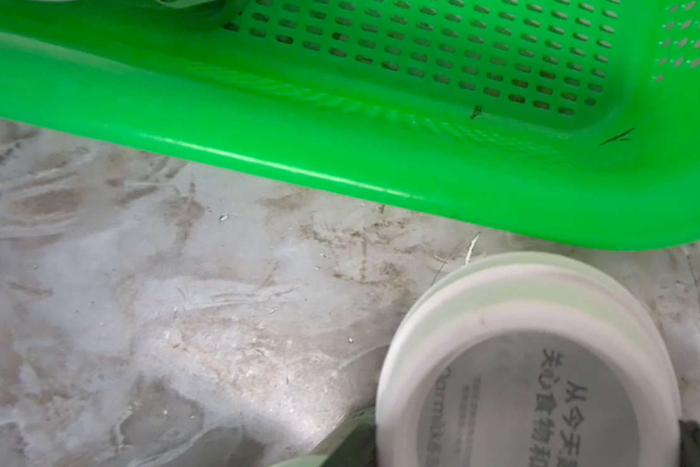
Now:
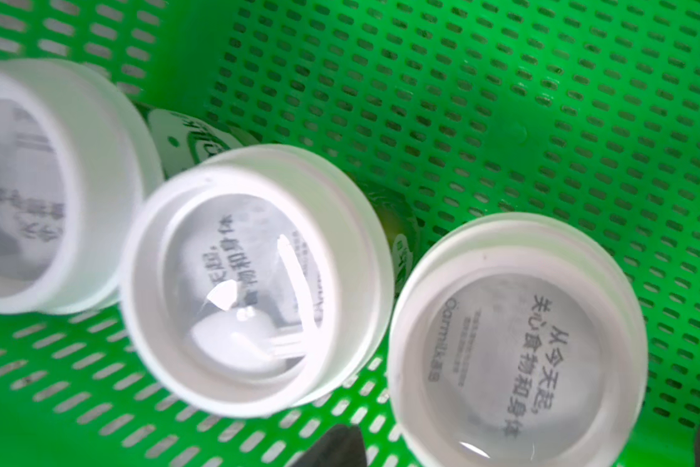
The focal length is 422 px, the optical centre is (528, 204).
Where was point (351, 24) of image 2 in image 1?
out of view
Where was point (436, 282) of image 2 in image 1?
moved
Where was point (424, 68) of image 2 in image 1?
out of view
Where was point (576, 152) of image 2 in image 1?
out of view
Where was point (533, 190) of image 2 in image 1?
out of view
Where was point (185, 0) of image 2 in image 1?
out of view
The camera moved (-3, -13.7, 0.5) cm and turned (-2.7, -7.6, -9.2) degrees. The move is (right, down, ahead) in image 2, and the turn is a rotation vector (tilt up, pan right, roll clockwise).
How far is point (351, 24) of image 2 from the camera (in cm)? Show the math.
Match in image 1: out of view, so can't triangulate
Estimated depth ≈ 18.9 cm
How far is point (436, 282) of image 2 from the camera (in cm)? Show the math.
Match in image 1: it moved, so can't triangulate
Estimated depth ≈ 10.6 cm
